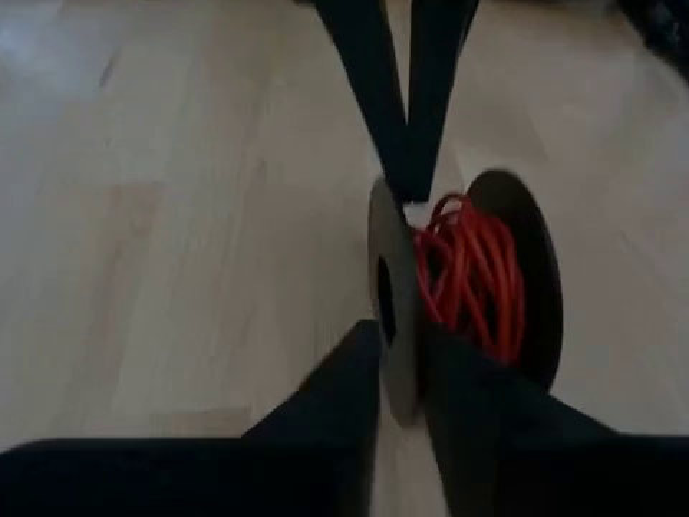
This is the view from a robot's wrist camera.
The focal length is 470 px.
Q: Which sits further from the lens, the surface at <580, 375> or the surface at <494, 259>? Reply in plain English.
A: Of the pair the surface at <494, 259> and the surface at <580, 375>, the one farther out is the surface at <580, 375>.
Q: Which sits further from the lens, the surface at <122, 94> or the surface at <365, 65>? Reply in plain English.
A: Of the pair the surface at <365, 65> and the surface at <122, 94>, the one farther out is the surface at <122, 94>.
Q: Which sits further from the lens, the surface at <200, 78> or the surface at <501, 412>? Reply in plain English.
A: Of the pair the surface at <501, 412> and the surface at <200, 78>, the one farther out is the surface at <200, 78>.
Q: In this picture, how far from the camera is the surface at <0, 415>? Reply in plain English.
A: The scene depth at the surface at <0, 415> is 144 mm.
Q: For the log: distance between the surface at <580, 375> and the surface at <365, 65>? Reply in plain English.
A: The vector from the surface at <580, 375> to the surface at <365, 65> has a length of 120 mm.
